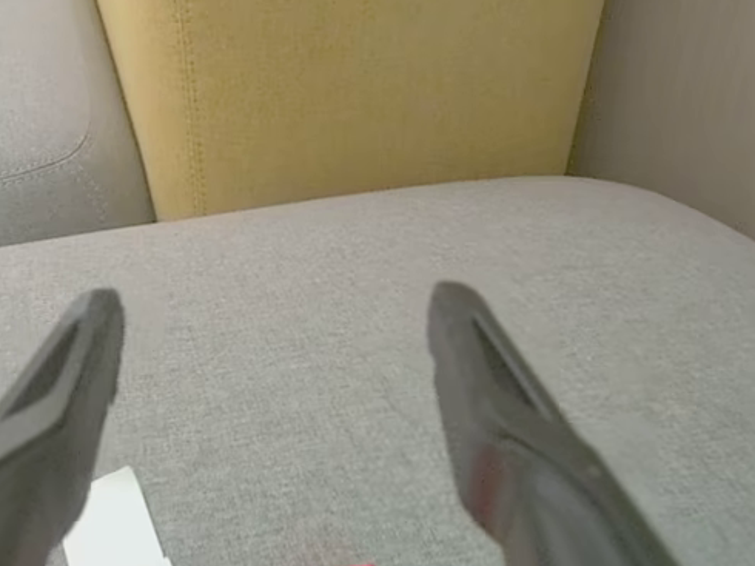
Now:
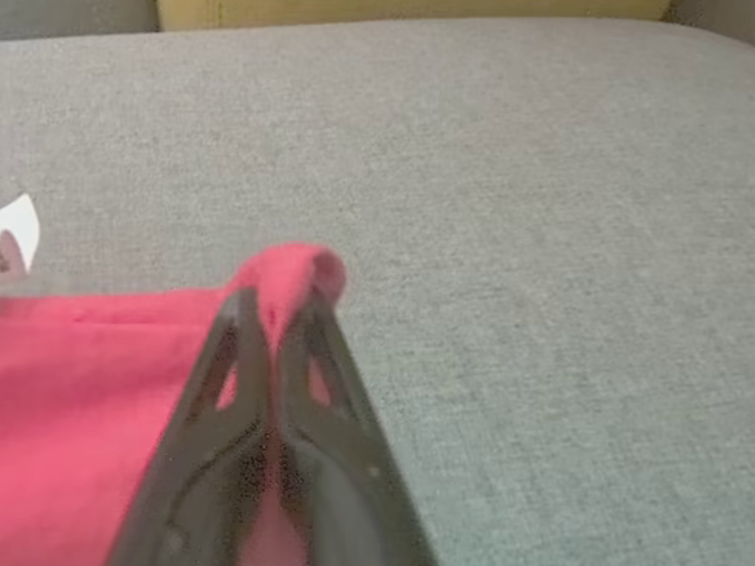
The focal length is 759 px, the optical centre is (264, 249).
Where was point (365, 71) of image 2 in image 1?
[310, 225]
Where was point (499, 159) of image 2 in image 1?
[410, 267]
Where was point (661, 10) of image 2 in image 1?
[558, 173]
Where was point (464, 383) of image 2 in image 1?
[387, 402]
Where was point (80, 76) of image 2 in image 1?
[99, 249]
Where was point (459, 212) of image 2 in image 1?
[380, 301]
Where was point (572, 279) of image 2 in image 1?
hidden
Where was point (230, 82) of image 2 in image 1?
[209, 242]
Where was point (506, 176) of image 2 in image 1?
[415, 277]
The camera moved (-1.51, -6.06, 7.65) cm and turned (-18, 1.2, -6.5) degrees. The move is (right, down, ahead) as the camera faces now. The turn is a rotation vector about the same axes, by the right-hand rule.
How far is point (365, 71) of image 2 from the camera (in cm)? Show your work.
In image 1: (310, 225)
Lens distortion: small
Without the rotation = (310, 225) rotated by (18, -1.2, 6.5) degrees = (313, -19)
Disparity in y = -19 - 71 = -90 px
Pixels from centre = -19 - 249 = -268 px
Depth = (focal length * move down - pixels from centre * move ahead) / disparity = (759 * (-6.06) - (-268) * 7.65) / (-90) = (-4599.54 - (-2050.2)) / (-90) = -2549.34 / (-90) = 28.3 cm
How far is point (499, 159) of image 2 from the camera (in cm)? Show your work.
In image 1: (410, 267)
Lens distortion: small
Without the rotation = (410, 267) rotated by (18, -1.2, 6.5) degrees = (410, 40)
Disparity in y = 40 - 159 = -119 px
Pixels from centre = 40 - 249 = -209 px
Depth = (focal length * move down - pixels from centre * move ahead) / disparity = (759 * (-6.06) - (-209) * 7.65) / (-119) = (-4599.54 - (-1598.85)) / (-119) = -3000.69 / (-119) = 25.2 cm
